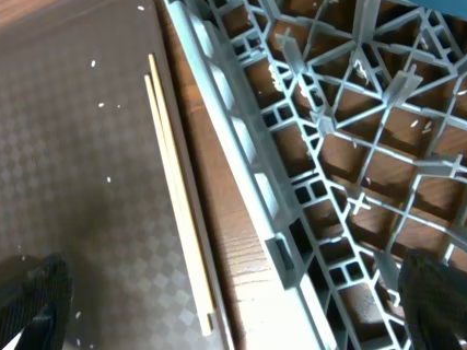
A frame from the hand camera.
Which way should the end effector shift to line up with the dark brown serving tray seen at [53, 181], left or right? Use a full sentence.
Relative to my fingers, the dark brown serving tray seen at [53, 181] is on my left.
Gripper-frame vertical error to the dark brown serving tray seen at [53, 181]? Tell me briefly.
It's 10.8 centimetres down.
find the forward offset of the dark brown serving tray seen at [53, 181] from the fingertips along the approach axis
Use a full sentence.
Only counting the approach direction, the dark brown serving tray seen at [53, 181] is forward of the fingertip plane by 24.5 centimetres.
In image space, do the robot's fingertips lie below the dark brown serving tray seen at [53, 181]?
Yes.
